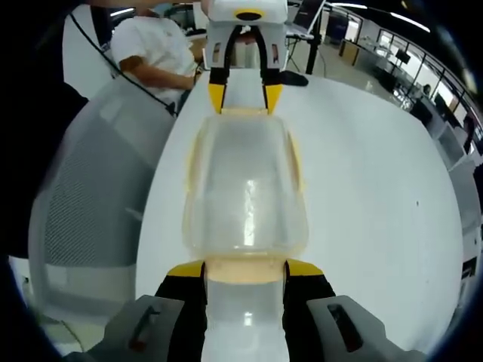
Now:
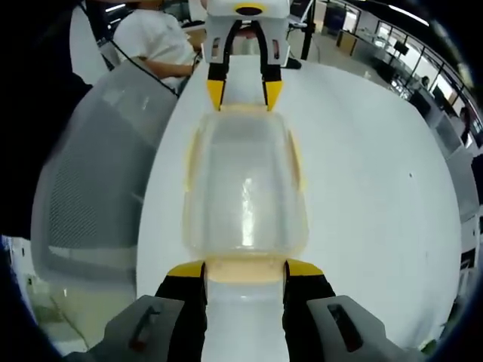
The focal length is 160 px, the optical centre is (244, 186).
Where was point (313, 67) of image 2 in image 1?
[318, 80]
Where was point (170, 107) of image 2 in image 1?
[169, 127]
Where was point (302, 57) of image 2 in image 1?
[307, 70]
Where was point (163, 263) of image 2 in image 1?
hidden
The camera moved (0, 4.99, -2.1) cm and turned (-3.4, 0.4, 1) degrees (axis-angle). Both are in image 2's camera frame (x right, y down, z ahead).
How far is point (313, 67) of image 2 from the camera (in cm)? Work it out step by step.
In image 1: (318, 80)
Lens distortion: too large to triangulate
Depth ≈ 42.0 cm
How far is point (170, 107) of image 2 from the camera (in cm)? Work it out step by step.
In image 1: (169, 127)
Lens distortion: too large to triangulate
Depth ≈ 33.1 cm
